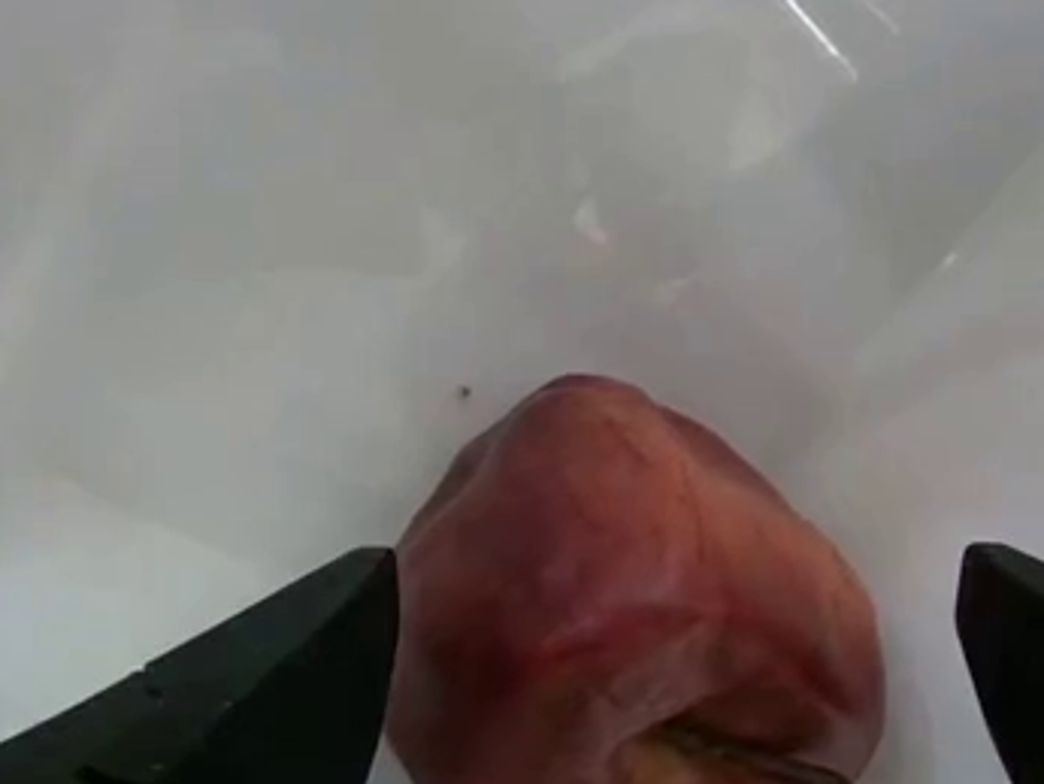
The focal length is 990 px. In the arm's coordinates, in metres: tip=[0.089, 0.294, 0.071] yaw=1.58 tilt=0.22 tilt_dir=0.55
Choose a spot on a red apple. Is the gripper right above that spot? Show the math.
Red apple: at (630, 664)
Where the gripper would land: (700, 578)
Error right in the image ≈ -0.009 m
Error up in the image ≈ -0.007 m
Image right, in the arm's axes = (cos(yaw), sin(yaw)) = (cos(1.58), sin(1.58)) = (-0.009, 1.000)
Image up, in the arm's axes = (-sin(yaw), cos(yaw)) = (-1.000, -0.009)
Move = error right × image right + error up × image up = -0.009 × (-0.009, 1.000) + (-0.007) × (-1.000, -0.009) = (0.007, -0.009) m
New position = tip + move = (0.089, 0.294) + (0.007, -0.009) = (0.096, 0.285) m
Distance to move = √(0.007² + (-0.009)²) = 0.011 m
Lined up (within 0.02 m)? 0.011 < 0.02, so yes
